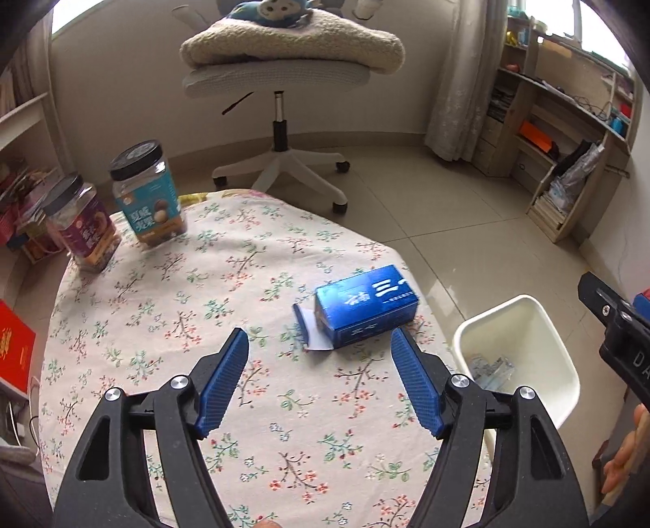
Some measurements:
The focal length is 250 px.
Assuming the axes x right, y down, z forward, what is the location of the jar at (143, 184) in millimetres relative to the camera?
(-254, -122, 280)

